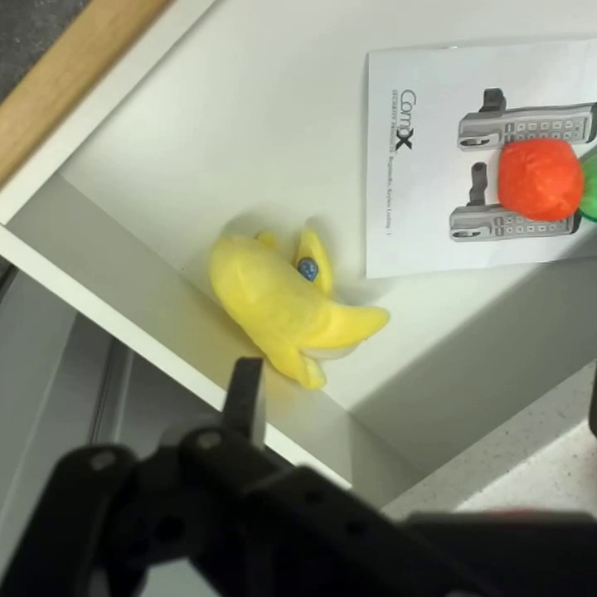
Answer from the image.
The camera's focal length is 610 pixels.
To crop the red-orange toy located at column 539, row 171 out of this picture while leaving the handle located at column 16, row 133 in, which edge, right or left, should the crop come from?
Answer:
Right.
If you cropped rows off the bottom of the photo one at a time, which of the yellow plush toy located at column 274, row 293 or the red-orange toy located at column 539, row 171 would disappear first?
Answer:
The yellow plush toy.
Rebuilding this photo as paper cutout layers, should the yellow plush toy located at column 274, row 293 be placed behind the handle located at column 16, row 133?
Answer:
Yes.
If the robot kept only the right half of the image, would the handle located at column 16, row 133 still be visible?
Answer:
No.
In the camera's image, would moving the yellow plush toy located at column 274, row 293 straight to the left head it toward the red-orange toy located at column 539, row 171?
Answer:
No.
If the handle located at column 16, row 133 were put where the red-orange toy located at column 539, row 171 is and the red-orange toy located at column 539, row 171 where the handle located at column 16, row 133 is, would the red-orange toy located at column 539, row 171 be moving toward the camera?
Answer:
Yes.
